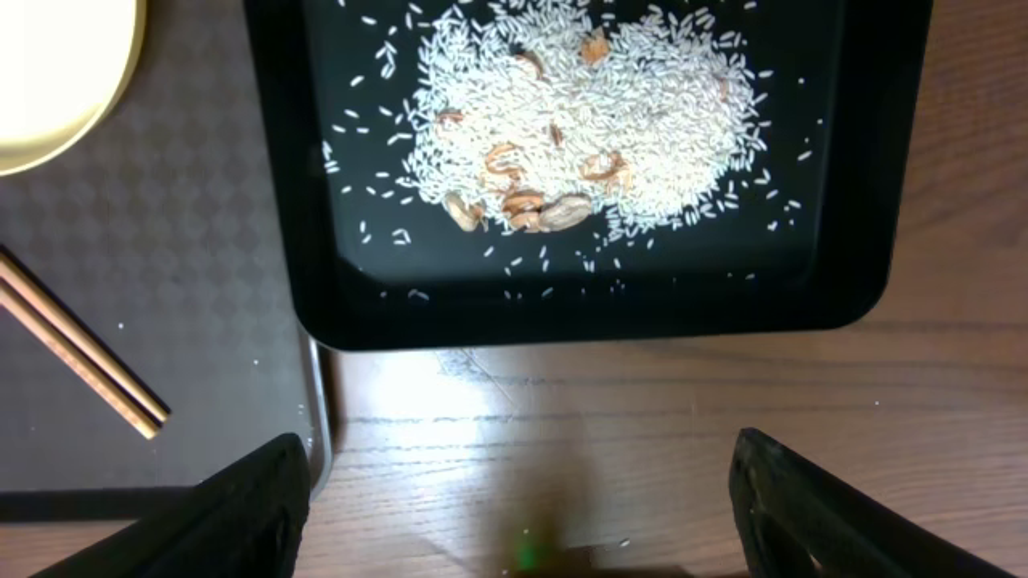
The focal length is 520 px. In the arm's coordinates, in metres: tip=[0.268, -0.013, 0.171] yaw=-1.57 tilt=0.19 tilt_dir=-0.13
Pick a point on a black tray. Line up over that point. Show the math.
Black tray: pixel (730, 278)
Spot straight below the gripper: (502, 270)
Error right in the picture ≈ 0.120 m
Error up in the picture ≈ -0.003 m
Picture right, in the arm's axes = (cos(yaw), sin(yaw)) = (cos(-1.57), sin(-1.57)) = (0.001, -1.000)
Picture up, in the arm's axes = (-sin(yaw), cos(yaw)) = (1.000, 0.001)
Move = error right · picture right + error up · picture up = 0.120 · (0.001, -1.000) + (-0.003) · (1.000, 0.001) = (-0.003, -0.120) m
Target = tip + move = (0.268, -0.013) + (-0.003, -0.120) = (0.265, -0.133) m
Distance to move = √((-0.003)² + (-0.120)²) = 0.120 m
Lined up to begin with (within 0.02 m)? 0.120 ≥ 0.02, so no
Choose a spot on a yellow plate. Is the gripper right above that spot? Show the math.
Yellow plate: pixel (69, 39)
Spot straight below the gripper: (502, 270)
Error right in the picture ≈ -0.200 m
Error up in the picture ≈ 0.110 m
Picture right, in the arm's axes = (cos(yaw), sin(yaw)) = (cos(-1.57), sin(-1.57)) = (0.001, -1.000)
Picture up, in the arm's axes = (-sin(yaw), cos(yaw)) = (1.000, 0.001)
Move = error right · picture right + error up · picture up = -0.200 · (0.001, -1.000) + 0.110 · (1.000, 0.001) = (0.110, 0.200) m
Target = tip + move = (0.268, -0.013) + (0.110, 0.200) = (0.378, 0.187) m
Distance to move = √(0.110² + 0.200²) = 0.228 m
Lined up (within 0.02 m)? 0.228 ≥ 0.02, so no
